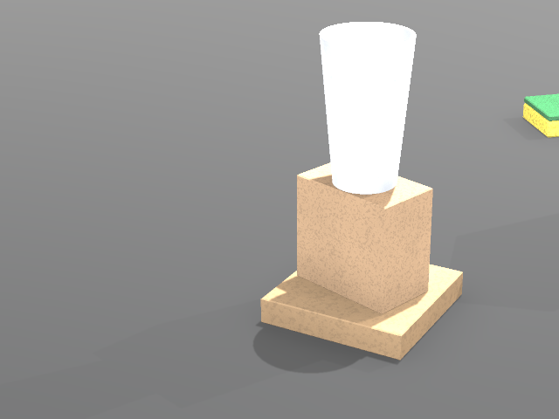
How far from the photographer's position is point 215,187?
1.139m

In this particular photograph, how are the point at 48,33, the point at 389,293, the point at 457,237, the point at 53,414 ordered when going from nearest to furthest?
1. the point at 53,414
2. the point at 389,293
3. the point at 457,237
4. the point at 48,33

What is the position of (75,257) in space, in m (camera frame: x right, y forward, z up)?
(-0.168, 1.002, -0.040)

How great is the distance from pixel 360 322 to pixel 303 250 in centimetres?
8.2

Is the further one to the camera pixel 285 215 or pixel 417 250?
pixel 285 215

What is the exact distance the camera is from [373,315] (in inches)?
34.07

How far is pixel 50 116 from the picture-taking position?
52.24 inches

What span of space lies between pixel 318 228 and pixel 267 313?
0.073m

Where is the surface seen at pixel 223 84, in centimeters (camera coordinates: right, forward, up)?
(-6.6, 142.7, 14.7)

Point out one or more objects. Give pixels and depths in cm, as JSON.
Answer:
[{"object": "cup", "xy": [366, 101], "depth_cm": 82.1}]

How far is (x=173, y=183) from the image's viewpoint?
114.8 cm

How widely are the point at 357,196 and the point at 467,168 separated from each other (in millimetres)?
353

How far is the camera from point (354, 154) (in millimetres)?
842

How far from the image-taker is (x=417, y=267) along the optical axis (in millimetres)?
880

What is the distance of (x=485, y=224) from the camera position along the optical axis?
1.056 metres

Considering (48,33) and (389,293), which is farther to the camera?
(48,33)

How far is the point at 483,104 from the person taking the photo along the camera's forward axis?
1.353m

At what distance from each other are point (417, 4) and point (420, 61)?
0.285 meters
